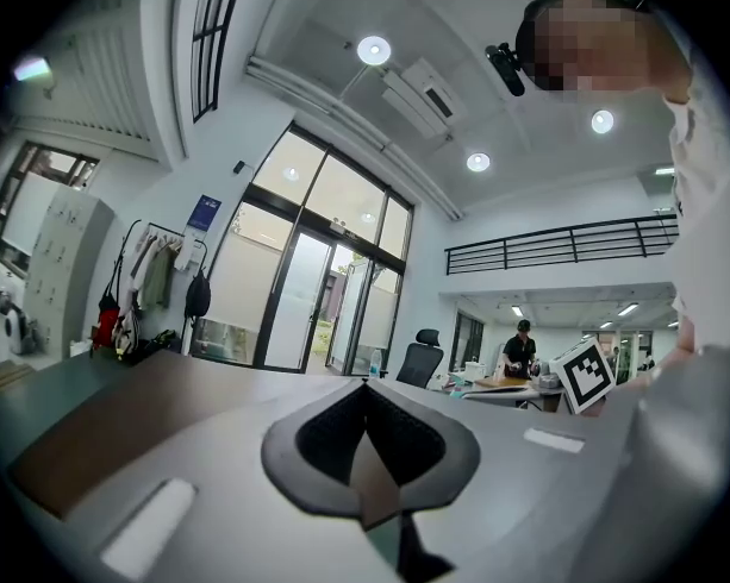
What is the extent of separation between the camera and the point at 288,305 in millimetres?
2629

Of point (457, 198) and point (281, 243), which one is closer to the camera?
point (281, 243)

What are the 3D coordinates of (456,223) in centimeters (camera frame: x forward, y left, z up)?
(467.7, -264.0, 198.5)

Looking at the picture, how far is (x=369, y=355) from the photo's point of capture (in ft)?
11.478

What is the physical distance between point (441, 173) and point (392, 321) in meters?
4.200

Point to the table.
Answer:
(106, 432)

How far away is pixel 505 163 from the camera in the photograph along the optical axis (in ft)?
10.130

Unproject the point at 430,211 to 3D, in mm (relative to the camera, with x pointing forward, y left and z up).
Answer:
(4365, -1724, 2131)

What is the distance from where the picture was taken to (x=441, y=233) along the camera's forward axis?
4603 millimetres

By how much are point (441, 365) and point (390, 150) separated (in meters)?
5.407

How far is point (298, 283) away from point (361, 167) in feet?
9.409

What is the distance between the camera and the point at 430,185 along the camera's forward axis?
3.842 m

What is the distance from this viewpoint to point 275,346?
8.150 ft

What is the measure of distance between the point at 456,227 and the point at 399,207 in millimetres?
1825

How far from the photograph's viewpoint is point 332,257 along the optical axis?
3.059 meters

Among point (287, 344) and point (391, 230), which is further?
point (391, 230)

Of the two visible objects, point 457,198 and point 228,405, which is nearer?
point 228,405

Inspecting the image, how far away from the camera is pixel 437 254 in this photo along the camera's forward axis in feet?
14.567
